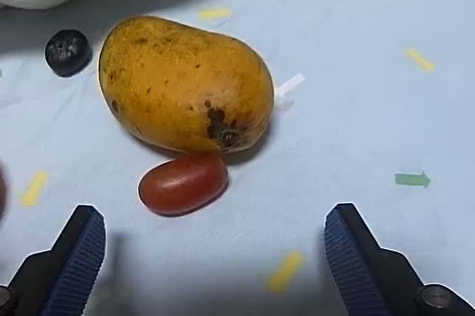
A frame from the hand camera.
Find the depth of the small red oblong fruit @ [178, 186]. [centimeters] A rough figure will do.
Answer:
about 14 cm
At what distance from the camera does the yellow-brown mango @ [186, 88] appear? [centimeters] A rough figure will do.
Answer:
about 13 cm
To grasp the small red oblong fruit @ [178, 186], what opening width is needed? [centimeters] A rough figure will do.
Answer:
about 2 cm
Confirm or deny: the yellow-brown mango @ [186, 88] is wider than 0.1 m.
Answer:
no
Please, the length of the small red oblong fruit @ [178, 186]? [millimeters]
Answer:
about 31 mm
